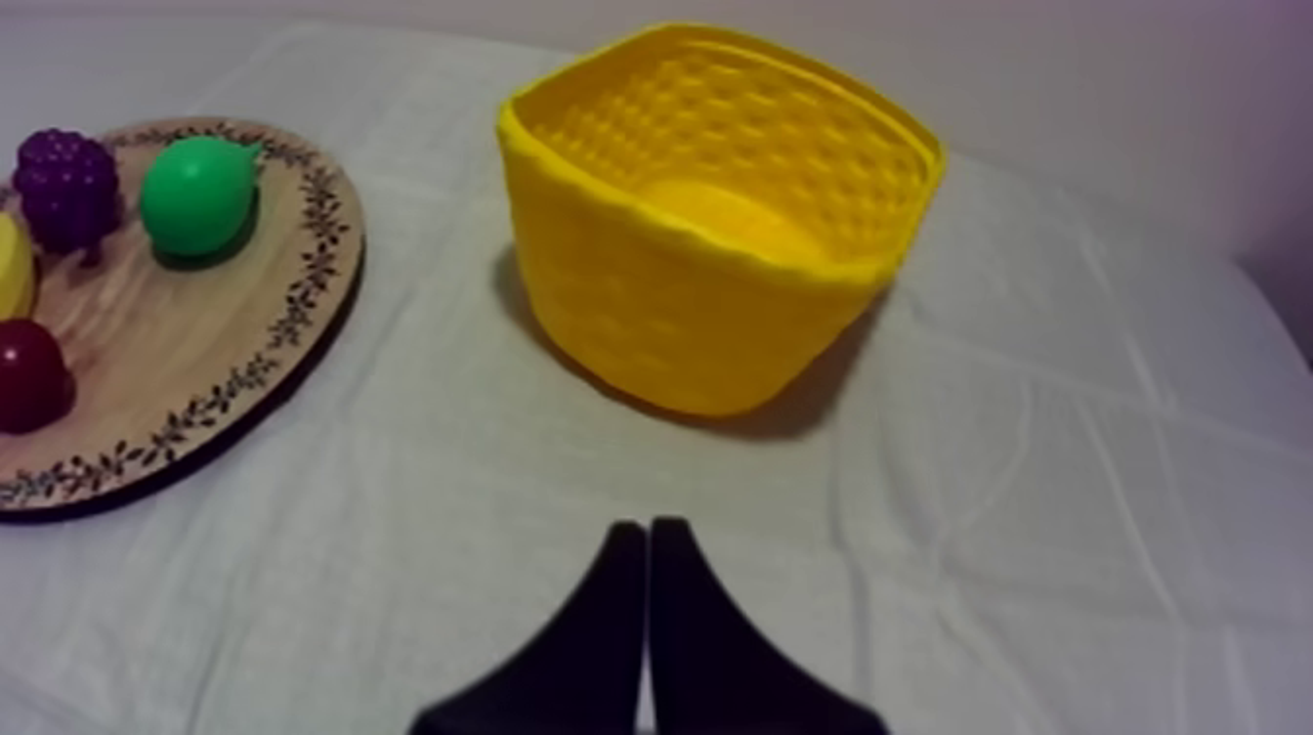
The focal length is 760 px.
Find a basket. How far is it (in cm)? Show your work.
Location: (665, 294)
Opposite edges: (498, 125), (877, 298)
Size in the image = √((877 − 498)² + (298 − 125)²) = 417 px
True size ≈ 16.7 cm
Depth = focal length × true size / size in the image = 760 × 16.7 / 417 = 30.4 cm
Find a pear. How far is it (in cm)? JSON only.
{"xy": [198, 194], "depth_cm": 31.5}
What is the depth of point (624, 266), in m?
0.288
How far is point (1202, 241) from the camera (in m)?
0.667
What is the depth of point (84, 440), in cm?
25.1
